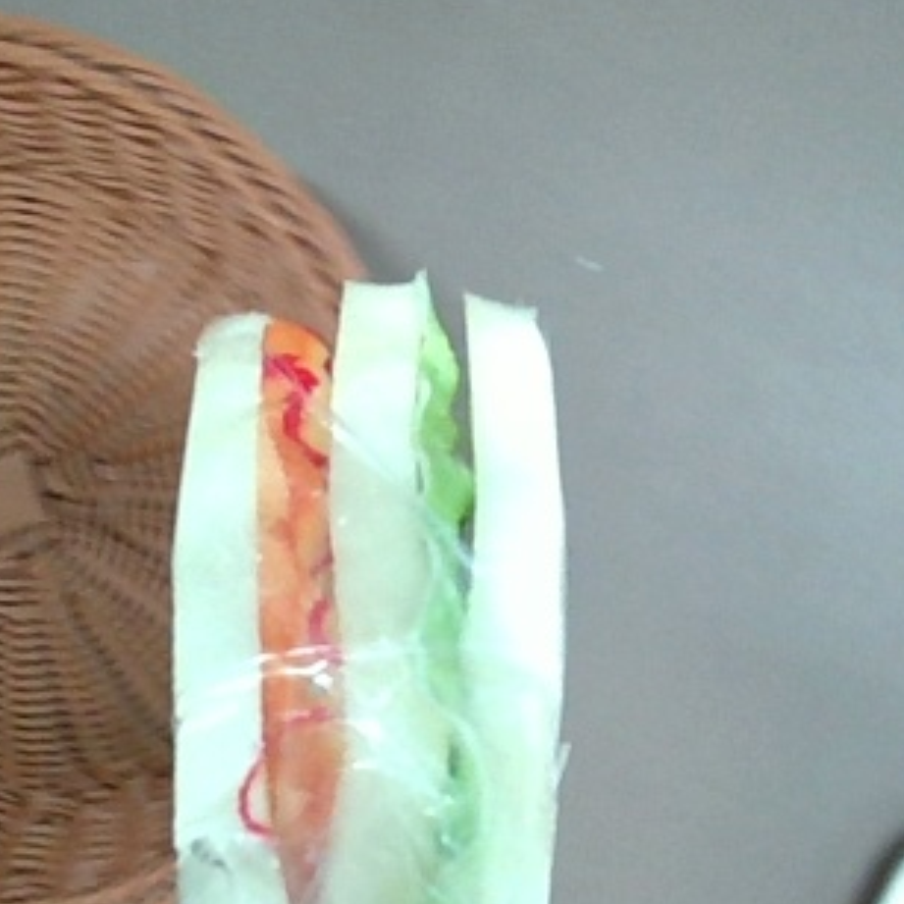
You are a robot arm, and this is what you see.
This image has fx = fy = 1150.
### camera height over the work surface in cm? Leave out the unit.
40.6

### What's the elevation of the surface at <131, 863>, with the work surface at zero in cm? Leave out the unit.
4.4

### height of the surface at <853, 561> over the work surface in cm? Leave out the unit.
0.0

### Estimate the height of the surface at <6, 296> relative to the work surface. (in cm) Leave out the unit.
1.6

